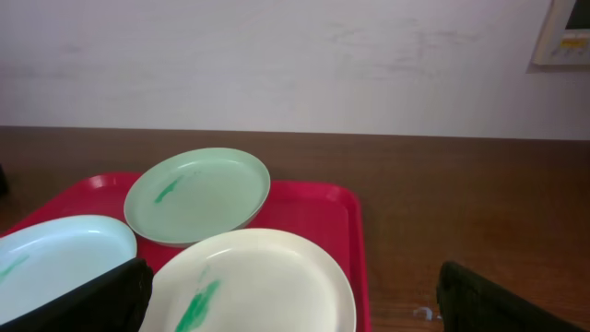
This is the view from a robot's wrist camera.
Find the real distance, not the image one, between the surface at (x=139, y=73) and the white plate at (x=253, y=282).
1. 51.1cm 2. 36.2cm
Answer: 1. 51.1cm
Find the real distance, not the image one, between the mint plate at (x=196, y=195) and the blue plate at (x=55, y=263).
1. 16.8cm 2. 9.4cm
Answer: 1. 16.8cm
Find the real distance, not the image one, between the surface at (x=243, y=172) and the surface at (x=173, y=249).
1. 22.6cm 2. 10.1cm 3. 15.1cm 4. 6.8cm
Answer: 3. 15.1cm
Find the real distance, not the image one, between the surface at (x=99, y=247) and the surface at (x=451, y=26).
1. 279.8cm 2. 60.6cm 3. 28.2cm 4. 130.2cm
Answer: 2. 60.6cm
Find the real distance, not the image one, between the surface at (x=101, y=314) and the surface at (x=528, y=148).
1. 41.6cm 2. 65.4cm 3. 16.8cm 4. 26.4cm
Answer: 2. 65.4cm
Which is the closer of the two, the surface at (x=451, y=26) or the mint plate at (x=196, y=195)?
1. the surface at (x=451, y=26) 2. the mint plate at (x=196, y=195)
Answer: 2. the mint plate at (x=196, y=195)
